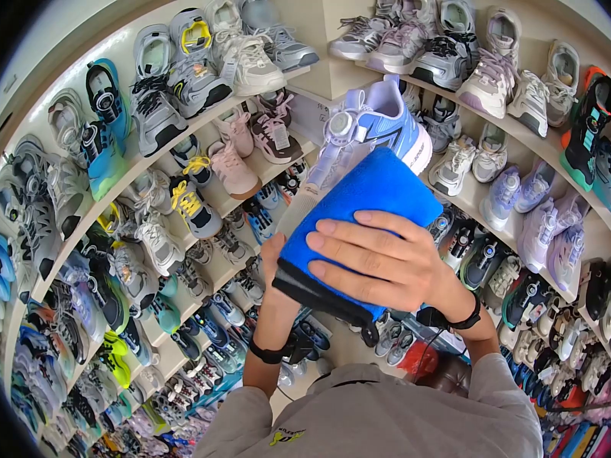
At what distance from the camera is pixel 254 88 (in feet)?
1.257

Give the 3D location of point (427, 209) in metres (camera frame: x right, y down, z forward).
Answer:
(0.109, -0.018, 0.189)

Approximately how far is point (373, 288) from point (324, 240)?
55 mm

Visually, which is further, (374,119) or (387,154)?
(374,119)

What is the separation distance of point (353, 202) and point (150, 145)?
348 mm

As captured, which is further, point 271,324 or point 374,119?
point 271,324

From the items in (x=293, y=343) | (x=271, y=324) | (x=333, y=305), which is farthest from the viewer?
(x=293, y=343)

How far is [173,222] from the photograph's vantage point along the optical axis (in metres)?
0.629

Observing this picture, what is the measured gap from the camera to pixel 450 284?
23.5 cm

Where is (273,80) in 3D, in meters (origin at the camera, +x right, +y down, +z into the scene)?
(-0.065, -0.278, 0.373)

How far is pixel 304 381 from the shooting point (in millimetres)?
1252

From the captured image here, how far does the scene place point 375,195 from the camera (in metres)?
0.183

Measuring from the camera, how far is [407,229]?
182mm

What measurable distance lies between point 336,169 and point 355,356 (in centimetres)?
149.9

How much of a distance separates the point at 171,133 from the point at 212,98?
0.093 metres

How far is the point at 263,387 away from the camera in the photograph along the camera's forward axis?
36.9 centimetres

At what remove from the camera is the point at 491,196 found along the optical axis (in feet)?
1.610

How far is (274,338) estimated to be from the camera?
0.344m

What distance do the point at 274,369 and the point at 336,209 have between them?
13.28 inches

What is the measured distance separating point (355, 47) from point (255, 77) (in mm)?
261

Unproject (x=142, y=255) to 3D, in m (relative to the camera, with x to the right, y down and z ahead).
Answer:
(-0.492, 0.075, 0.577)

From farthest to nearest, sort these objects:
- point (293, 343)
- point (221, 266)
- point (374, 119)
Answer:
point (221, 266), point (293, 343), point (374, 119)
